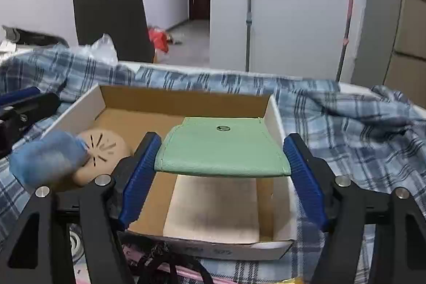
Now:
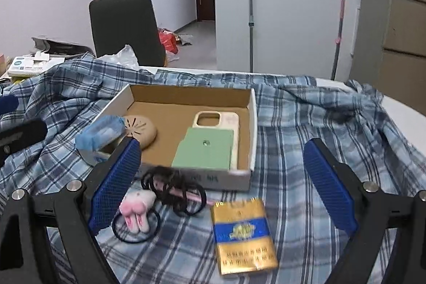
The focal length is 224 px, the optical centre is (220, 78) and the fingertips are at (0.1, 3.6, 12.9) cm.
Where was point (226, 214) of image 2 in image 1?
out of view
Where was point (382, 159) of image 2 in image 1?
out of view
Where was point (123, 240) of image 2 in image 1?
out of view
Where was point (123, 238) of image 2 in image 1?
out of view
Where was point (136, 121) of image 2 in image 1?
[102, 139]
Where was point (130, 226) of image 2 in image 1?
out of view
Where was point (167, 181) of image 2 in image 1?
[147, 254]
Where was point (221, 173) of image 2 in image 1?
[238, 246]
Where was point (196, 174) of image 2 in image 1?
[195, 246]
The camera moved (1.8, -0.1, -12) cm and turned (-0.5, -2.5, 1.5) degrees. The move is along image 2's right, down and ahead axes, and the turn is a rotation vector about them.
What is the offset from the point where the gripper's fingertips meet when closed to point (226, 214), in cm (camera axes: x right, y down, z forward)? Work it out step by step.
Same point in image 1: out of view, so can't triangulate
Estimated depth: about 20.1 cm
Right of the camera: about 0.6 cm
Down from the camera: about 14.1 cm
From the fingertips = (right, down, depth) - fingertips = (0.6, 14.1, 20.1) - (0.1, 3.6, 12.9) = (0.5, 10.5, 7.2) cm
Between the fingers? no
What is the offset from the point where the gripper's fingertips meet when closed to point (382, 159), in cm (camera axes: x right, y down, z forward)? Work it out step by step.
Same point in image 1: out of view, so can't triangulate
Estimated depth: about 22.8 cm
Right of the camera: about 21.9 cm
Down from the camera: about 11.0 cm
From the fingertips = (right, down, depth) - fingertips = (21.9, 11.0, 22.8) - (0.1, 3.6, 12.9) = (21.8, 7.4, 9.9) cm
Between the fingers? no
